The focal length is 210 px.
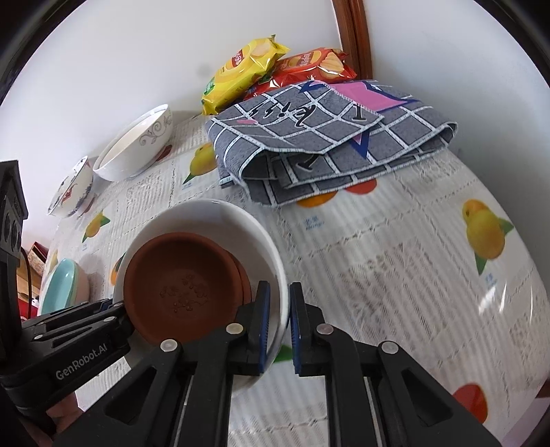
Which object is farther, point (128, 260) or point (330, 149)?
point (330, 149)

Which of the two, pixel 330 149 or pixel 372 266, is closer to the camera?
pixel 372 266

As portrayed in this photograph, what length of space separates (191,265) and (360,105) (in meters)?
0.24

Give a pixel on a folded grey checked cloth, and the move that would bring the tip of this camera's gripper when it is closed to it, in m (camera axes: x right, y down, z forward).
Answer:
(327, 141), offset (0.045, -0.126, 0.059)

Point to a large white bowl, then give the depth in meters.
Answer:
(138,148), 0.265 meters

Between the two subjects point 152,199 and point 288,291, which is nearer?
point 288,291

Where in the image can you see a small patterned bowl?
(72, 189)

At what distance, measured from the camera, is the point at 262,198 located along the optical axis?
0.18 meters

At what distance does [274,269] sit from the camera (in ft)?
0.36

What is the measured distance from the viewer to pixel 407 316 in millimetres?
121

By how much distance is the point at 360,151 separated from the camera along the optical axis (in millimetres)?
186

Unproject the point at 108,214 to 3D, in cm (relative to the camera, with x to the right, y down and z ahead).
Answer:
(-29.6, -3.4, 27.7)

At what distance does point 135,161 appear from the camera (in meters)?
0.28

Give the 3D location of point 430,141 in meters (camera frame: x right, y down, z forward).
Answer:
(0.159, -0.099, 0.166)

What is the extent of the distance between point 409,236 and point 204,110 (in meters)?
0.38

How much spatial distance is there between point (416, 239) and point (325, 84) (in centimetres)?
22.2

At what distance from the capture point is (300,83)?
0.782 feet

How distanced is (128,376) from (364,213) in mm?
189

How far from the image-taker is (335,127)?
20.1cm

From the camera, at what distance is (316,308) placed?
0.09 metres
